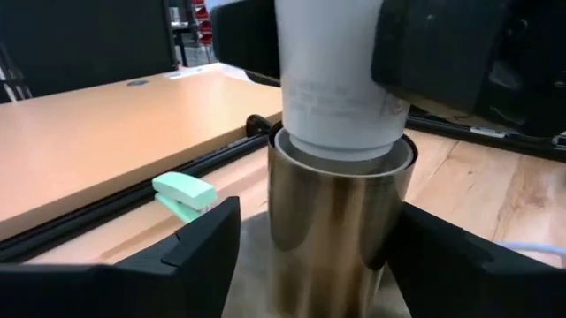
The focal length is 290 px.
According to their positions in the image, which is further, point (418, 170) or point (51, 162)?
point (51, 162)

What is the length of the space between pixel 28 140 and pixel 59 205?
35.5cm

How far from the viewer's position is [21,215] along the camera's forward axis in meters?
0.370

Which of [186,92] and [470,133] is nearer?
[470,133]

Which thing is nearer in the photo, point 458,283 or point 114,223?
point 458,283

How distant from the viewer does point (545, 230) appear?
1.028 ft

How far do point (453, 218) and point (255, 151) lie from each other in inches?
13.11

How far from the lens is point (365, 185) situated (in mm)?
70

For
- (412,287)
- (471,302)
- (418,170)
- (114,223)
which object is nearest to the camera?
(471,302)

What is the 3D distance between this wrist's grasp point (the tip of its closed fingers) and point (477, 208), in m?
0.338

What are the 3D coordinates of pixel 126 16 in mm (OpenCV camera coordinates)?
(-574, -528, 1027)

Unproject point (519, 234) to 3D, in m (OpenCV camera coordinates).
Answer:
(0.257, 0.080, 0.311)

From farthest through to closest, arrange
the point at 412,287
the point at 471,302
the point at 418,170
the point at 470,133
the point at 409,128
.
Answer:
the point at 409,128, the point at 470,133, the point at 418,170, the point at 412,287, the point at 471,302

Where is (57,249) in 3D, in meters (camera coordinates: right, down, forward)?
(-0.261, 0.101, 0.325)

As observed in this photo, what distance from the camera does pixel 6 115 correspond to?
80.5 cm

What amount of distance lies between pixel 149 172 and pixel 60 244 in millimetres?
164

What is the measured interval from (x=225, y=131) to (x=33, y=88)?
777 millimetres

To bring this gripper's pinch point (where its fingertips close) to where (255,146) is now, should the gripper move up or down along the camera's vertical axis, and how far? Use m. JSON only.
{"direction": "up", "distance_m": 0.048}

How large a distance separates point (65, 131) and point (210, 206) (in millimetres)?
554

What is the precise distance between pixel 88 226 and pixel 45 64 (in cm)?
86.9

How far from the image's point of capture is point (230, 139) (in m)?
0.591

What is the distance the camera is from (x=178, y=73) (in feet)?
3.900

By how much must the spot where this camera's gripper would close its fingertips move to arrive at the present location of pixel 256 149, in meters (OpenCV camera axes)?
(-0.063, -0.042, 0.426)

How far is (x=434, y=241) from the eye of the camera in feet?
0.235

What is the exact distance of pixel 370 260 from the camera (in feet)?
0.273

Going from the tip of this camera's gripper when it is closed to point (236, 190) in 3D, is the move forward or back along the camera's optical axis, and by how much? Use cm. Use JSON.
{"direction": "forward", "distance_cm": 31.2}

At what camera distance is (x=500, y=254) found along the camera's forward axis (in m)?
0.062
